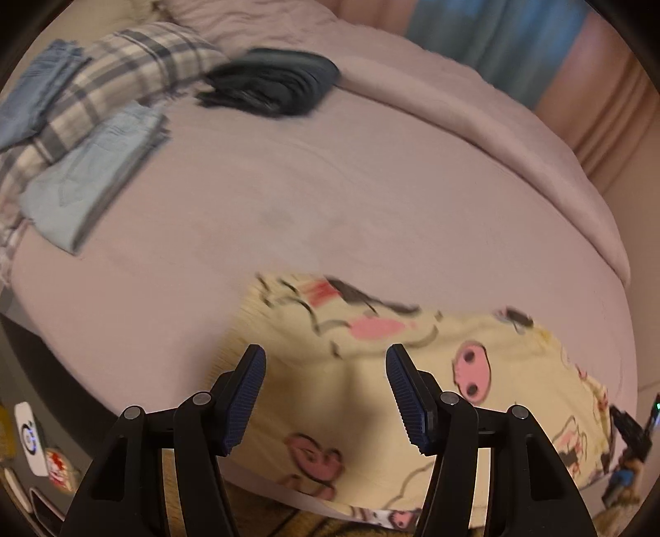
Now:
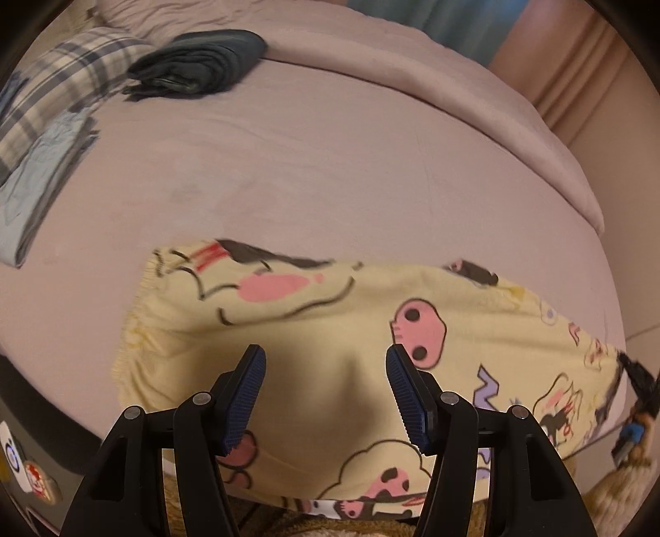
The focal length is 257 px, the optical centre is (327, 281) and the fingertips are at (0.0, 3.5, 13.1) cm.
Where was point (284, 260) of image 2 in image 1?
[382, 304]
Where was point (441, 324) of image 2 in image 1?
[488, 364]
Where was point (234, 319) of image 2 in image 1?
[344, 353]
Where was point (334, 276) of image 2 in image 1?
[423, 324]
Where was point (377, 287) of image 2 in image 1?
[448, 332]
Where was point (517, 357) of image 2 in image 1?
[540, 396]
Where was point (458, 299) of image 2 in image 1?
[503, 343]
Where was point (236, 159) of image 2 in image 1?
[324, 193]
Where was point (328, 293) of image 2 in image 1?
[416, 337]
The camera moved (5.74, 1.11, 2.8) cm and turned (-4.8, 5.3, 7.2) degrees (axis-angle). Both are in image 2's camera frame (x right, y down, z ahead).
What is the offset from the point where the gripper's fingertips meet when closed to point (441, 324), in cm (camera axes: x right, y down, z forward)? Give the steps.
Same point in image 1: (488, 364)
Lens distortion: too large to triangulate
Estimated depth ≈ 21.6 cm
Right of the camera ≈ 10.4 cm
Down from the camera ≈ 3.9 cm
From the fingertips = (right, down, depth) - fingertips = (10.4, 3.9, 21.6) - (0.0, 3.5, 13.1) = (10.4, 0.4, 8.5) cm
If I closed now, would that point be between the fingertips? no
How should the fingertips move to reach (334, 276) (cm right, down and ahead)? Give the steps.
Same point in image 1: (423, 324)
Lens distortion: too large to triangulate
Estimated depth ≈ 20.4 cm
Right of the camera = (x - centre x) × depth / focal length = (334 - 327) × 20.4 / 257 = 0.6 cm
Down from the camera = (y - centre y) × depth / focal length = (276 - 281) × 20.4 / 257 = -0.4 cm
From the fingertips = (right, down, depth) - fingertips = (0.6, -0.4, 20.4) - (0.0, 3.5, 13.1) = (0.6, -3.9, 7.3) cm
If I closed now, would that point be between the fingertips? no
